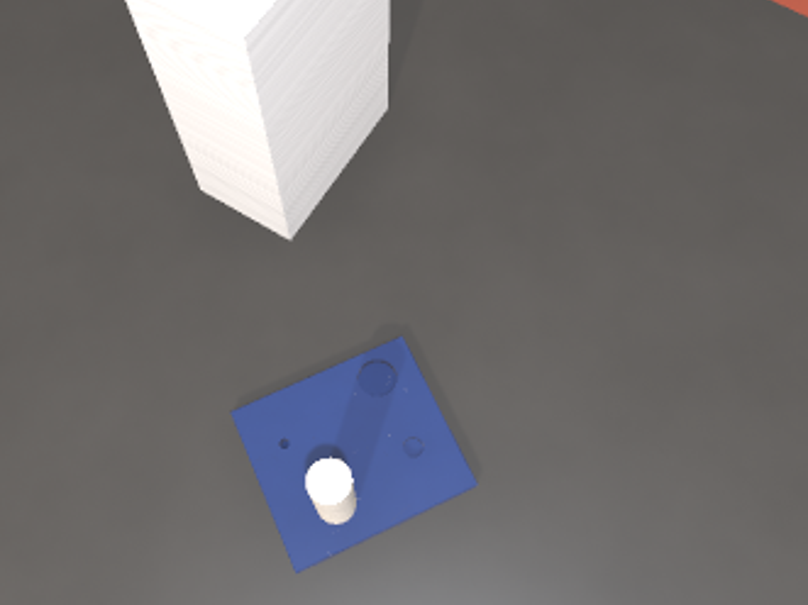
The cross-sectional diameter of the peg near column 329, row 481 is 0.8 inches.
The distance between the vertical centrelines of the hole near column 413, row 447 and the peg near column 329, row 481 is 1.9 inches.
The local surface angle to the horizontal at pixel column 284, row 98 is 90 deg.
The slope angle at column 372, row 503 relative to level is 0 deg.
